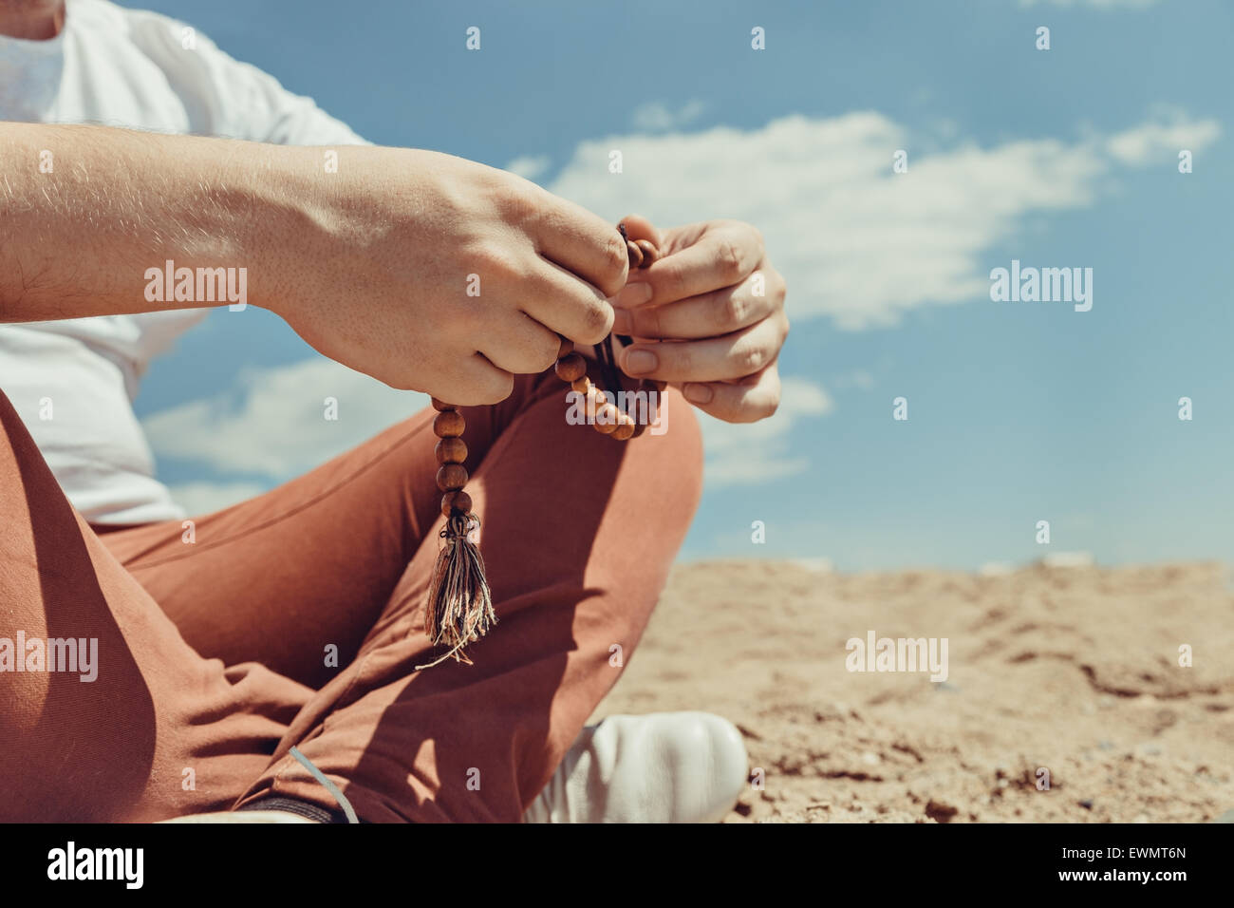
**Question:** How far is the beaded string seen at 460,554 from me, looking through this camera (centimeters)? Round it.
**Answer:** Looks like 65 centimeters.

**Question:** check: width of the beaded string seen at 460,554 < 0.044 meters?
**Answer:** No.

